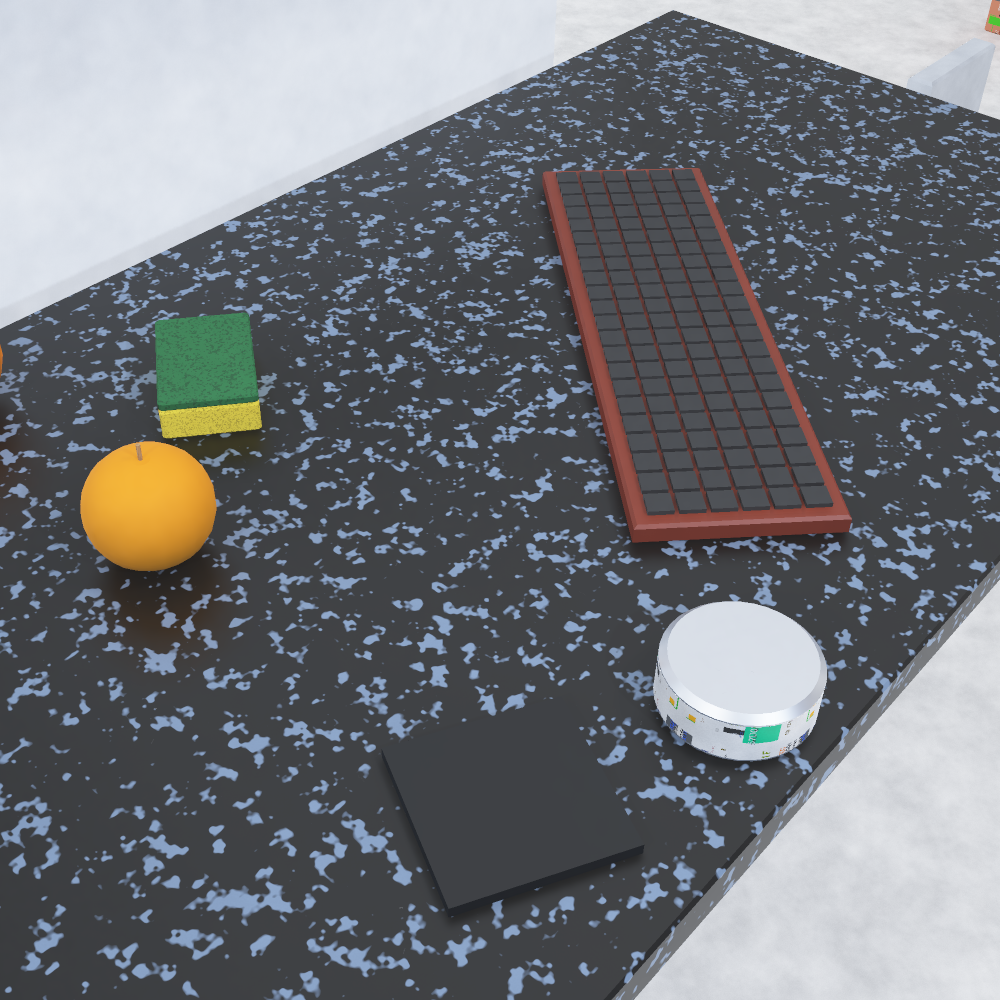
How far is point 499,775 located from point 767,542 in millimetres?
239

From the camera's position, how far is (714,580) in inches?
31.32

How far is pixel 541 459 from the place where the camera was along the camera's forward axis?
0.874m

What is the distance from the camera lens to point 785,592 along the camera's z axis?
31.09 inches

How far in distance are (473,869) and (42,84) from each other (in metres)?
0.756

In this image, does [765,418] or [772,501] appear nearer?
[772,501]

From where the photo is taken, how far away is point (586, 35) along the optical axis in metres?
3.417

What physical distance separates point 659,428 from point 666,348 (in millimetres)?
89

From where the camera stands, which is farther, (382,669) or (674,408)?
(674,408)

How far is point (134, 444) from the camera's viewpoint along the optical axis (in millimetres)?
774

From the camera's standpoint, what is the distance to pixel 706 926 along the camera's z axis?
1554 millimetres

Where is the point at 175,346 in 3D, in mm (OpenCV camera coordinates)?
(-211, -100, 907)

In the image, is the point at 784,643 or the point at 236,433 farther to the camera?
the point at 236,433

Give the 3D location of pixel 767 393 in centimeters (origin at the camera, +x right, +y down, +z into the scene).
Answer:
(17.3, -6.9, 90.4)

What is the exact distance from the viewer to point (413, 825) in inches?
25.81

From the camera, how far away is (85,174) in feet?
3.817

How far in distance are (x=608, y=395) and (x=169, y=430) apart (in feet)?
0.918
